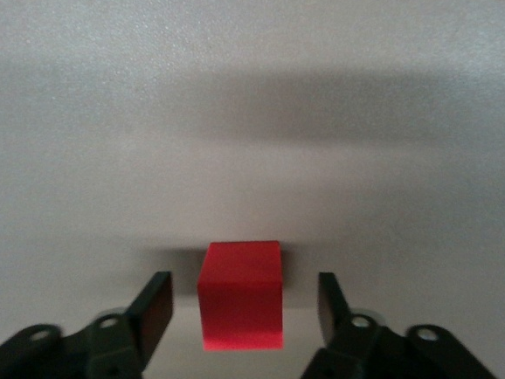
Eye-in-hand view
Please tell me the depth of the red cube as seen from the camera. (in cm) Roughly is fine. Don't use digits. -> Fourteen centimetres.
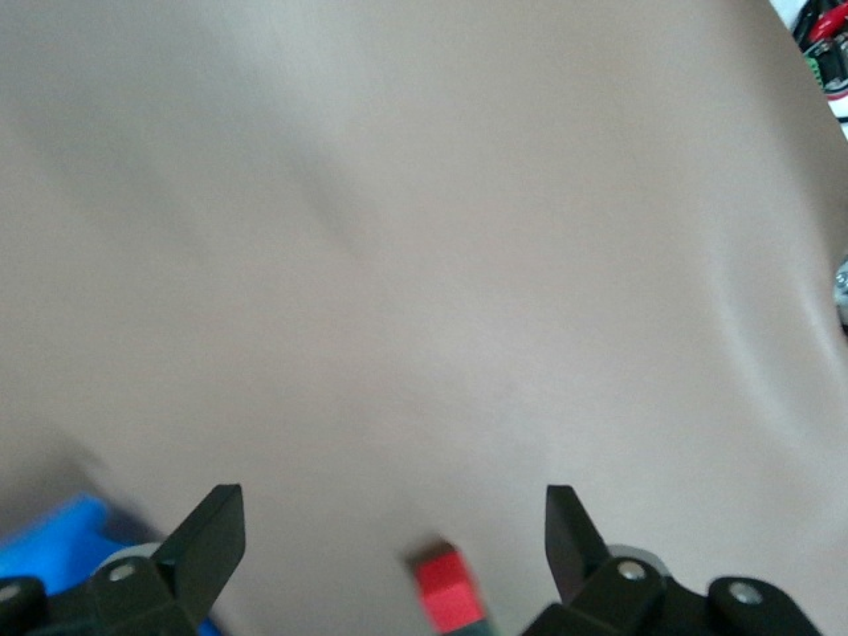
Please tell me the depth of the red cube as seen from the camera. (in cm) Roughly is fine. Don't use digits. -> Thirty-six centimetres.
